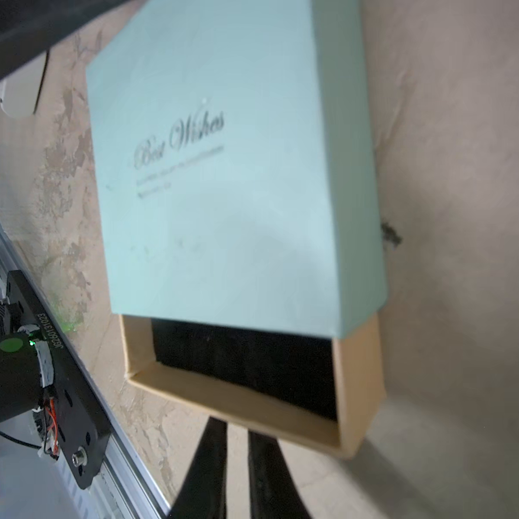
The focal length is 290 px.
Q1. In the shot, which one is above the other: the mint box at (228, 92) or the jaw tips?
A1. the mint box at (228, 92)

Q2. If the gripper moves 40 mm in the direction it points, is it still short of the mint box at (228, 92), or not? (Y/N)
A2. N

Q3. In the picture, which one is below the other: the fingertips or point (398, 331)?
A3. the fingertips

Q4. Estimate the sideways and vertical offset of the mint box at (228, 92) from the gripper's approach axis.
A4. 2 mm left, 90 mm up

